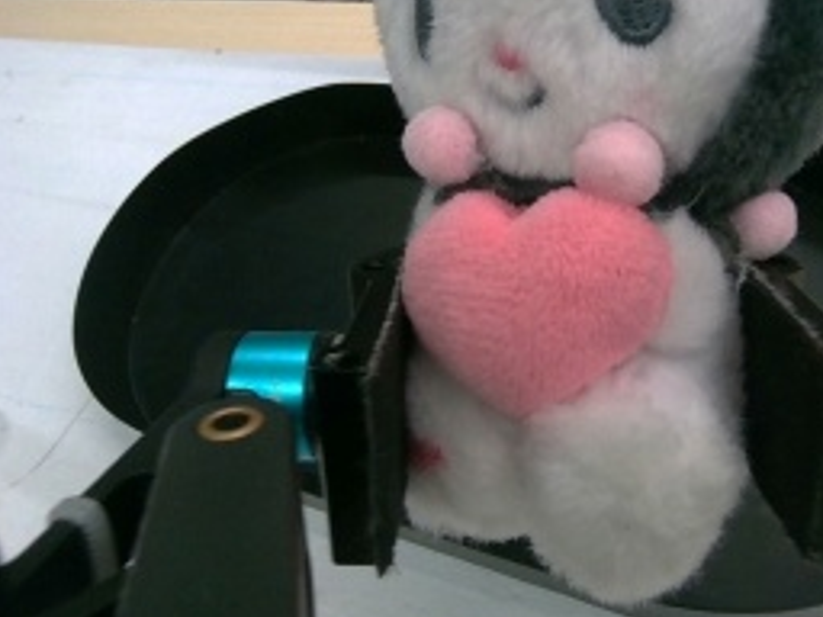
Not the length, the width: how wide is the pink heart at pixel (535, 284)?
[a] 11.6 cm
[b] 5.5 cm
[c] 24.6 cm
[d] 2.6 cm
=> [d] 2.6 cm
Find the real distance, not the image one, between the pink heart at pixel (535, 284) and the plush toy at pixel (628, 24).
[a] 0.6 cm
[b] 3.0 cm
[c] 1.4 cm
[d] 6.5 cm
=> [b] 3.0 cm
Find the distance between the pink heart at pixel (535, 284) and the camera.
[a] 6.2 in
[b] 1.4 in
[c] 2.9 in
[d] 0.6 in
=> [c] 2.9 in
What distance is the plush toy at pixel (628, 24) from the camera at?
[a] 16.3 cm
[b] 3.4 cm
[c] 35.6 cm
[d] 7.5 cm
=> [d] 7.5 cm
